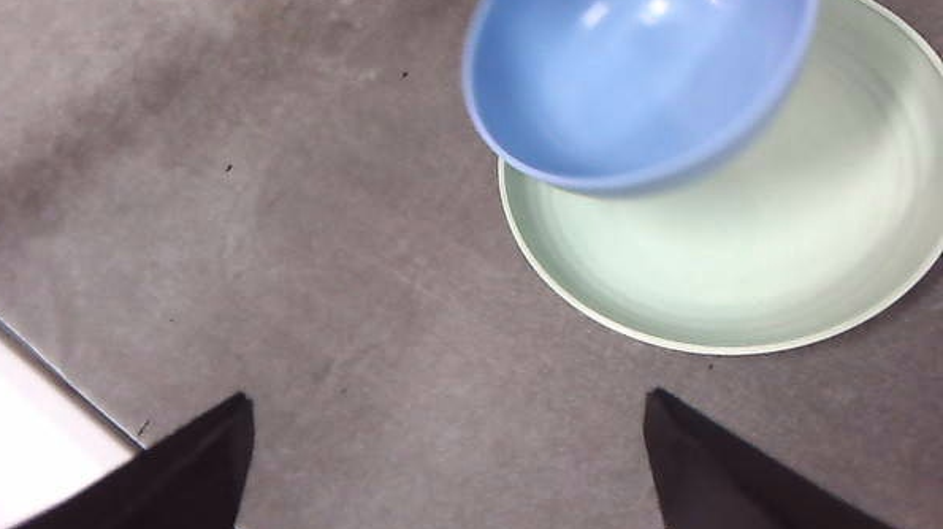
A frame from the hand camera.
I need to know whether the green plate at (x=785, y=247) is less than 16 cm from the hand's fingertips. Nope.
What is the lateral distance, with direction, from the gripper tips to the blue bowl at (x=642, y=24)? Roughly is fine. Right: 9 cm.
What is the up/down distance the TCP must travel in the tool frame to align with the blue bowl at (x=642, y=24)? Roughly is fine. Up: 5 cm.
How much approach distance remains between the fingertips and the blue bowl at (x=642, y=24)? Roughly is fine. 23 cm.
